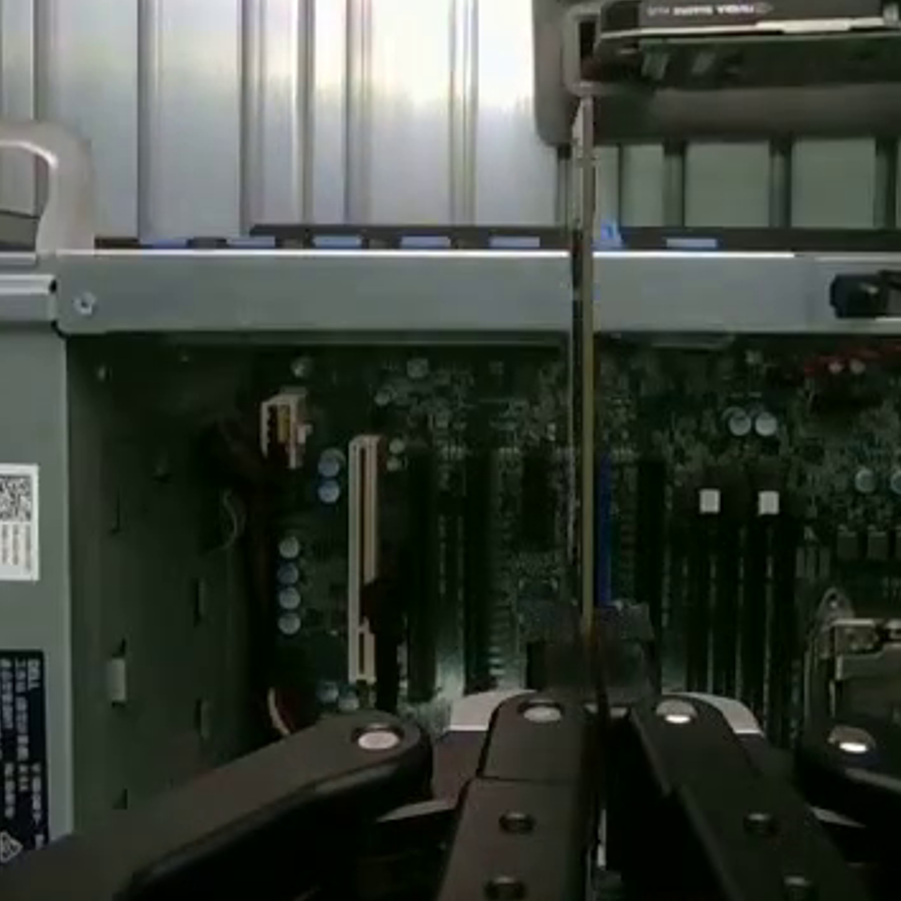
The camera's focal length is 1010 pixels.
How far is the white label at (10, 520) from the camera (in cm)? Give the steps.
Physical span ≈ 2.5 cm
Edges: (10, 464), (10, 579)
Span in the image = 579 − 464 = 115 px
Distance = focal length × physical span / span in the image = 1010 × 2.5 / 115 = 22.0 cm
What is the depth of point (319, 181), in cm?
37.4
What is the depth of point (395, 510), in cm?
36.2
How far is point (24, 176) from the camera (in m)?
0.38
